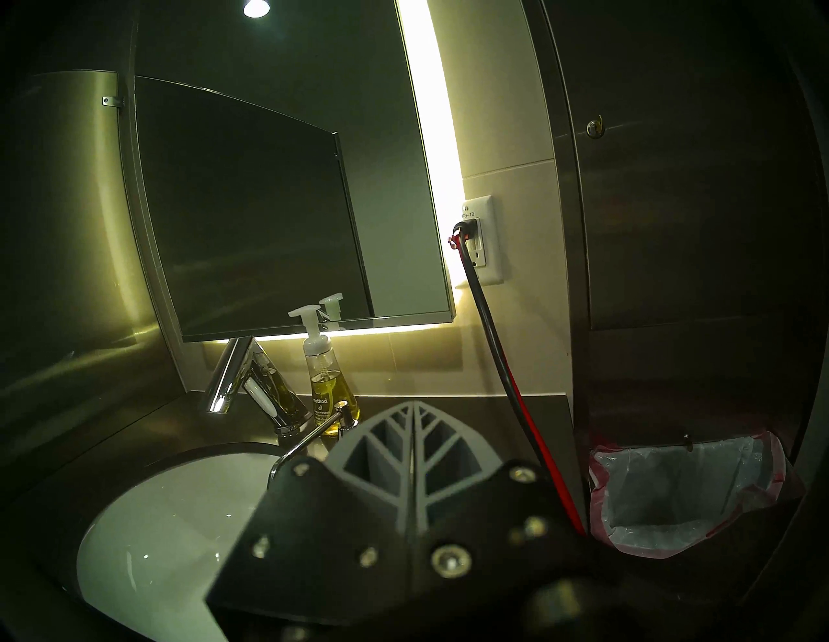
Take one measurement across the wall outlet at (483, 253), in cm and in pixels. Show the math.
Physical span ~ 12.0 cm
Endpoints: (476, 198), (487, 284)
Span in the image = sqrt((487 - 476)**2 + (284 - 198)**2) = 87 px
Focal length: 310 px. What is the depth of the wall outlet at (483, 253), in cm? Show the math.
Distance from the camera = focal length * physical span / span in the image = 310 * 12.0 / 87 = 42.8 cm
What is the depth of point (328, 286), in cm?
48.2
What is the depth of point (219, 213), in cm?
50.8
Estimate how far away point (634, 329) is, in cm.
40.8
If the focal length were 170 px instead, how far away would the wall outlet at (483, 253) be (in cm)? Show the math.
Distance from the camera = focal length * physical span / span in the image = 170 * 12.0 / 87 = 23.4 cm
